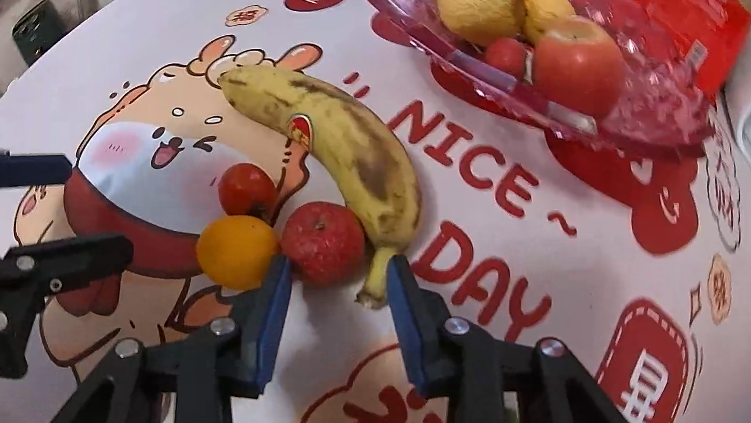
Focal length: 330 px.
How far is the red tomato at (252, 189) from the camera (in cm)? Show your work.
Physical span: about 2.7 cm
Edges: (217, 187), (277, 191)
Span in the image = sqrt((277 - 217)^2 + (191 - 187)^2) = 60 px
Depth = focal length * physical span / span in the image = 330 * 2.7 / 60 = 14.9 cm
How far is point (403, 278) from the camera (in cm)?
9.9
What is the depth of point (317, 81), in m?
0.16
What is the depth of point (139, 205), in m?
0.16
